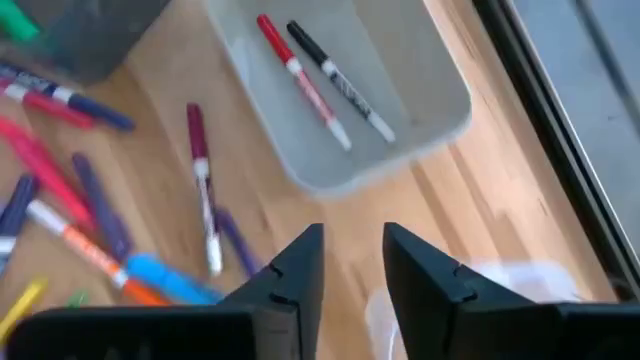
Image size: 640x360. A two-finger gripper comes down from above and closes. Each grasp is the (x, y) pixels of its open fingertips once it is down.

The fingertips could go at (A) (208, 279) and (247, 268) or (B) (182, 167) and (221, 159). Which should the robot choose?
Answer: B

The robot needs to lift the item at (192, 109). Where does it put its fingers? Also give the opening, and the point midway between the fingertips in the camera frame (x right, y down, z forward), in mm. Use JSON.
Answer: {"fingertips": [[175, 178], [226, 162]], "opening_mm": 40, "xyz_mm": [-99, -8, 258]}

